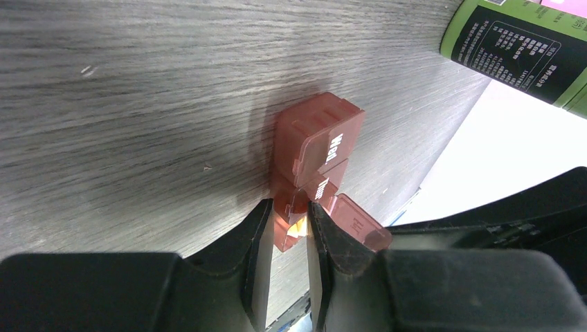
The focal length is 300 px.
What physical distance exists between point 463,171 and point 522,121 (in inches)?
5.71

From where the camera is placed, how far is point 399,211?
27.27 inches

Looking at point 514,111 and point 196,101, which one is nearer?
point 196,101

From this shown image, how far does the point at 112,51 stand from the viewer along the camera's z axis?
2.63 inches

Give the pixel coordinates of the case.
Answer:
(319, 148)

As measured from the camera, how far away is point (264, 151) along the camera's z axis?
0.14 m

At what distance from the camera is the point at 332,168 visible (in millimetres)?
140

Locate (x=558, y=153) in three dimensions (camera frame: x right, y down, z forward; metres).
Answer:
(0.460, -0.022, 0.513)

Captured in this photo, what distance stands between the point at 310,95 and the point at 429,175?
62.7cm

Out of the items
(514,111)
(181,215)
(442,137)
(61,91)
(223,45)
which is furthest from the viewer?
(514,111)

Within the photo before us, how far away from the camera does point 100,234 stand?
9.5cm

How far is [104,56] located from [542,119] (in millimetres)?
654

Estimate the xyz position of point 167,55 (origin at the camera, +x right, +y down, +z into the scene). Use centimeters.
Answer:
(-3.2, -2.9, 7.7)

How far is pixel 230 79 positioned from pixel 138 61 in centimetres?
3.0

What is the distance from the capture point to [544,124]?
20.22 inches

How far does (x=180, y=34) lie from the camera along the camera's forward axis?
0.08 meters

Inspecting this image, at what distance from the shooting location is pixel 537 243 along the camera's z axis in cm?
16.6

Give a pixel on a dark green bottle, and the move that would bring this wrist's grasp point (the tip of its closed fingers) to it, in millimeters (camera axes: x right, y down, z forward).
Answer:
(518, 45), offset (145, -94, 37)

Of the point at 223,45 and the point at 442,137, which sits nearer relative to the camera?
the point at 223,45
